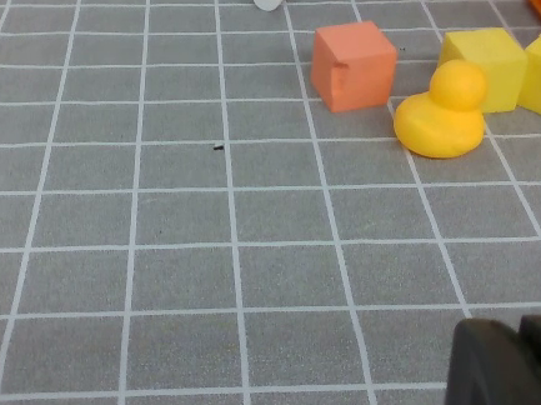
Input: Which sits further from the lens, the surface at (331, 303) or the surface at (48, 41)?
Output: the surface at (48, 41)
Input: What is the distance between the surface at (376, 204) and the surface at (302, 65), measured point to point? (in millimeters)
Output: 134 millimeters
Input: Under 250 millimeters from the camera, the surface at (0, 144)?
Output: no
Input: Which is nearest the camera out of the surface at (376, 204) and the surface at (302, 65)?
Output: the surface at (376, 204)
